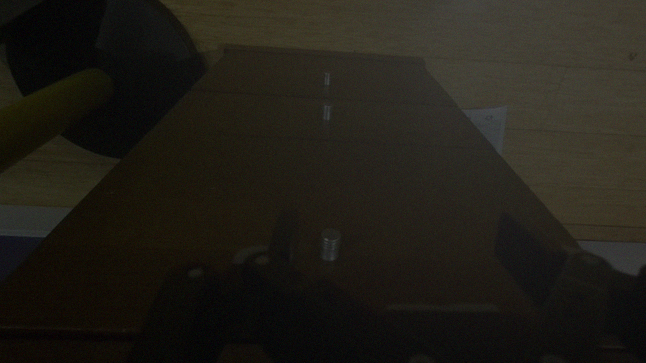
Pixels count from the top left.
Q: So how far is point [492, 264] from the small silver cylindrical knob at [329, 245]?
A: 104 mm
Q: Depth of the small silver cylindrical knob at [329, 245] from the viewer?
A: 221 mm
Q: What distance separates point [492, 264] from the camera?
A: 233 mm
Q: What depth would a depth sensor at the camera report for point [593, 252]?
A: 914 mm
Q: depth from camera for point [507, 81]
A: 734 mm
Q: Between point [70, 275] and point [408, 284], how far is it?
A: 188 mm
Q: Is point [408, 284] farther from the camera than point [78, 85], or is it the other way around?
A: Point [78, 85]
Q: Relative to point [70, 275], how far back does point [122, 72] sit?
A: 467 mm
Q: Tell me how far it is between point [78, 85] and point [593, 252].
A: 1154 mm
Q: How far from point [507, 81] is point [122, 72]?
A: 729 mm
